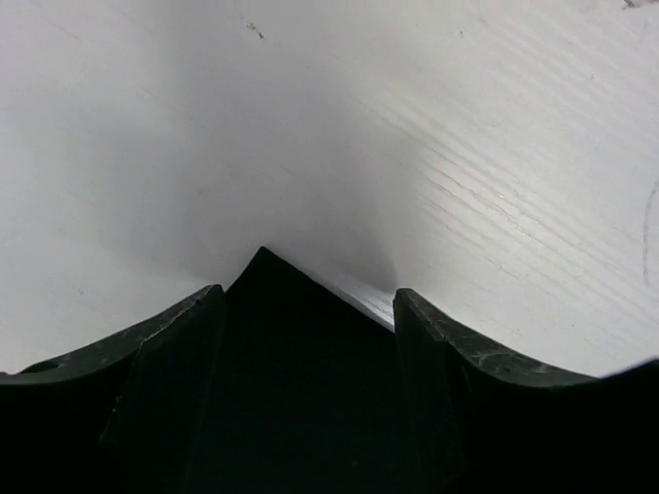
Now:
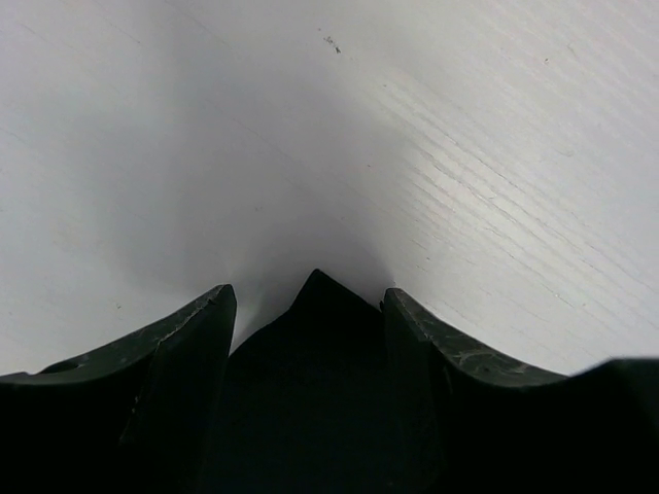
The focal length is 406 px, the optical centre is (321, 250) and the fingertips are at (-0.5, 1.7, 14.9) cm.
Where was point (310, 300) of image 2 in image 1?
[254, 277]
